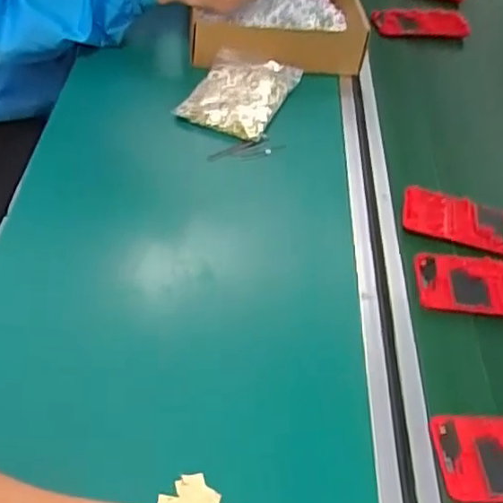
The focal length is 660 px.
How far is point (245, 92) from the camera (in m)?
0.694
